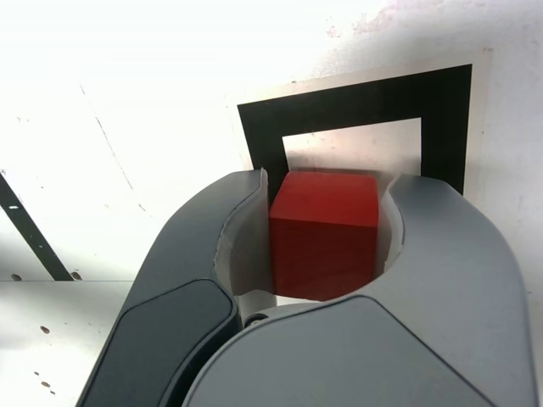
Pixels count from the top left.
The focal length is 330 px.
> Compute the depth of point (97, 260) in camera coordinates. (in inches)
9.3 in
> distance camera point (110, 175)
(in inches)
7.6 in
> Is point (103, 57) more than 3 in from where the picture was taken?
yes
> How far away from the viewer does point (374, 46) sit (inches)?
5.1 in
> Range to point (349, 59) (inches)?
5.3 in
> Is the gap between the camera and point (332, 239) smaller than 3 in?
no
> How far does the camera sit from point (34, 286) (inches)?
10.7 in
